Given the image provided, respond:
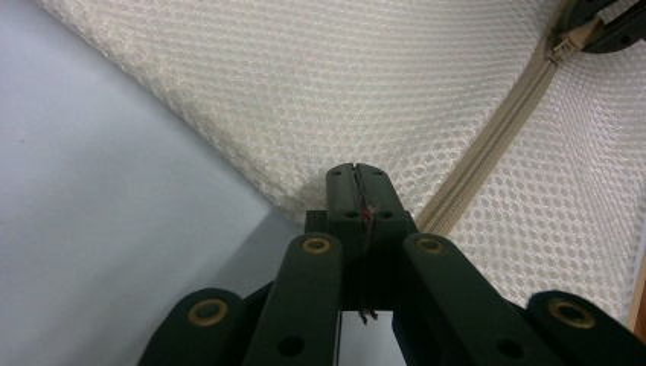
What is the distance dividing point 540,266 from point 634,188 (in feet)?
0.22

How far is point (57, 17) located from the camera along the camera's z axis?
107 mm

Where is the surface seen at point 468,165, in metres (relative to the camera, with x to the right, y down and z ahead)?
(0.055, -0.007, 0.124)

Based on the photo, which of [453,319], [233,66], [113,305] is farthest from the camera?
[233,66]

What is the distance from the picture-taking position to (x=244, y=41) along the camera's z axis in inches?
4.75

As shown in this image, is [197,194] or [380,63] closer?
[197,194]

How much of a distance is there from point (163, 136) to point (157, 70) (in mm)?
22

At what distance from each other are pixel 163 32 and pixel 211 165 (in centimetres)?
5.0

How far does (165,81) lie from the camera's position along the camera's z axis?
0.11m

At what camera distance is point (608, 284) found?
12.4cm

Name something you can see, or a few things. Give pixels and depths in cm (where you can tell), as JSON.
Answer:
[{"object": "zipper", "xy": [489, 153], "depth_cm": 12.9}, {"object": "blue cover", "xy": [98, 206], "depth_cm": 9.7}, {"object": "slider", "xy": [561, 46], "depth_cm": 15.5}, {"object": "mesh bag", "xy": [320, 84]}]

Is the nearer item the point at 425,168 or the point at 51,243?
the point at 51,243

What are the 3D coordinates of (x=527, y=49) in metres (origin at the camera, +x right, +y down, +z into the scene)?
(0.094, -0.062, 0.151)

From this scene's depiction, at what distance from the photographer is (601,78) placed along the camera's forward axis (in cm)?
15.8

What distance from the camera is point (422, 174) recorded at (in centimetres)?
11.7

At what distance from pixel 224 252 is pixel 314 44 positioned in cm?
8.4

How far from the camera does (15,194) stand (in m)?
0.09

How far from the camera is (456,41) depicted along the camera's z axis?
0.475 ft
